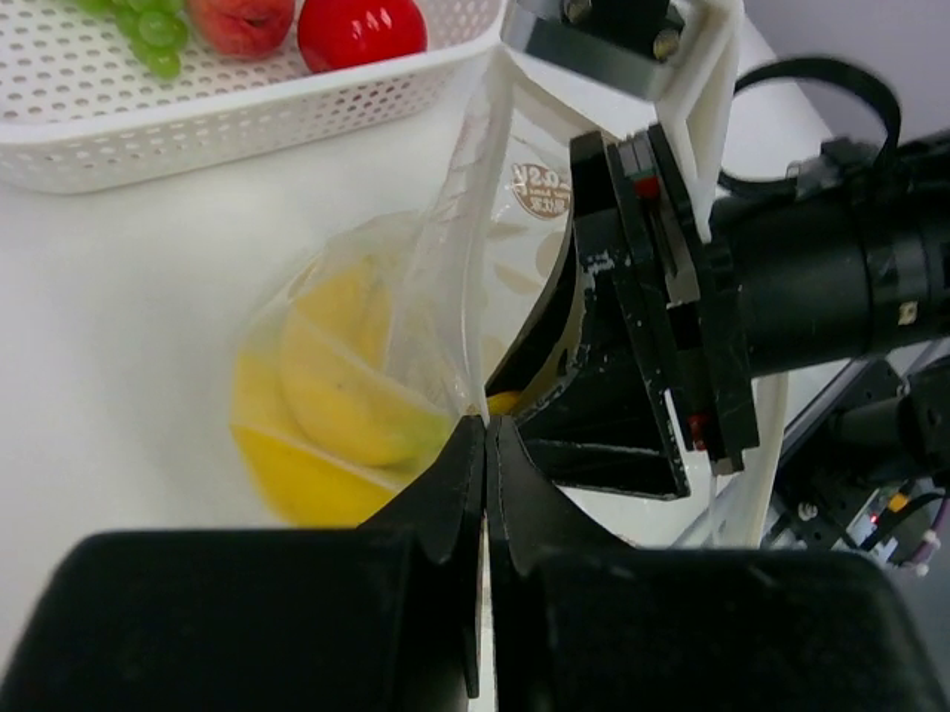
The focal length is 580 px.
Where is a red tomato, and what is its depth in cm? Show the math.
Position in the image: (342, 33)
Endpoints: (299, 36), (426, 36)
Apparent size = 426 - 299 = 127 px
Physical size ≈ 7.9 cm
Depth = focal length × physical size / apparent size = 580 × 7.9 / 127 = 36.1 cm
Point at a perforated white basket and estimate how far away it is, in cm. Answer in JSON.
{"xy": [83, 89], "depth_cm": 33.9}
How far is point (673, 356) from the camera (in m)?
0.16
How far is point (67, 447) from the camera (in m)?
0.29
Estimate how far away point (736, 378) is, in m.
0.16
